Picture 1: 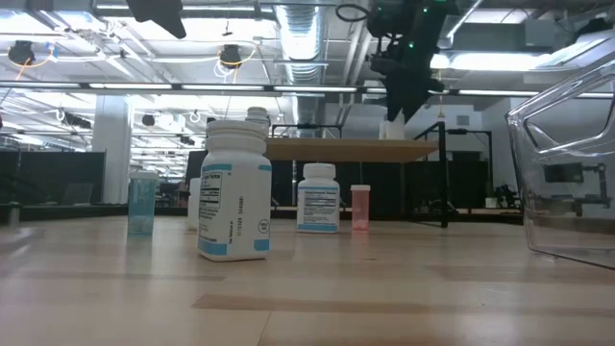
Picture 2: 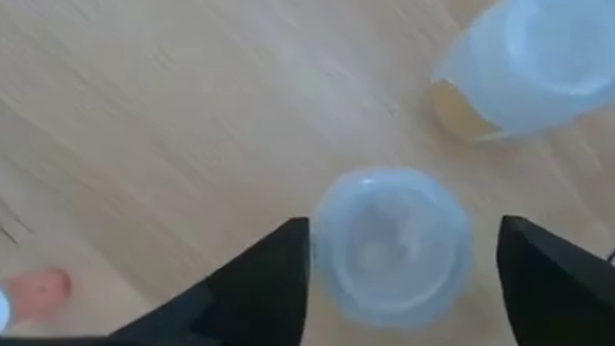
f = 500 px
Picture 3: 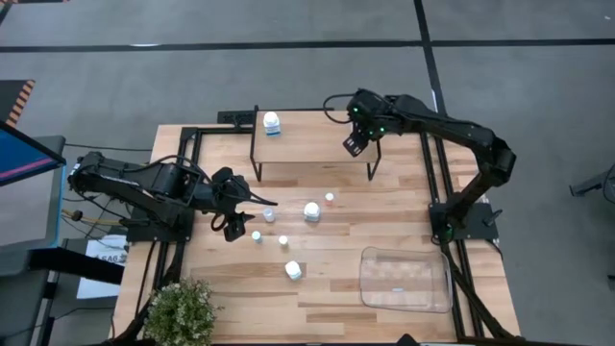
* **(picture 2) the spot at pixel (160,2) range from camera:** 6 inches
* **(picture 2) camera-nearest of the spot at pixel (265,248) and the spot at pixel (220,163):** the spot at pixel (265,248)
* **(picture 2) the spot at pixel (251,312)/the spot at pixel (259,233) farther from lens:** the spot at pixel (259,233)
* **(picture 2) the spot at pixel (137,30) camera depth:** 6 inches
